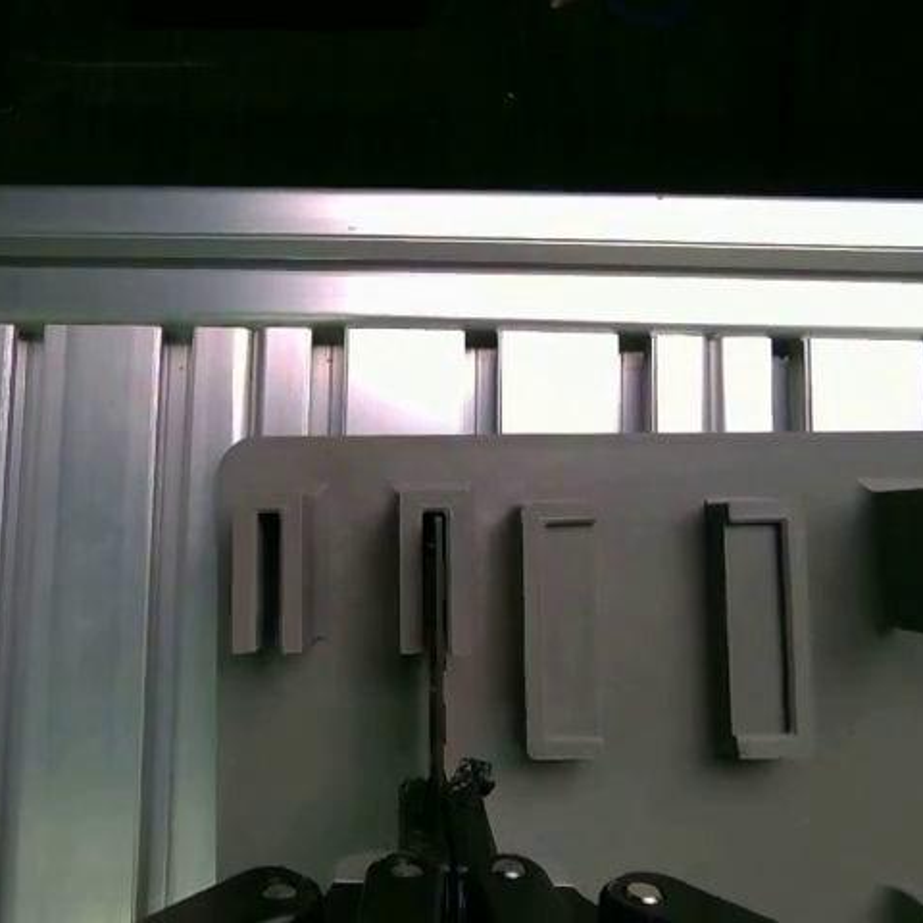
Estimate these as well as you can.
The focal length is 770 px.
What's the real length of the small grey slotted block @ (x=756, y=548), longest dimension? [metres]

roughly 0.059 metres

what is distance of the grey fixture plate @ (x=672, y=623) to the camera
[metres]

roughly 0.184 metres

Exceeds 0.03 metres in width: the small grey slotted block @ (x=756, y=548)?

no

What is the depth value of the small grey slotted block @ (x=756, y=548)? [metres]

roughly 0.177 metres

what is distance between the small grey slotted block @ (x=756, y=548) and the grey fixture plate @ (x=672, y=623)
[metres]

roughly 0.027 metres

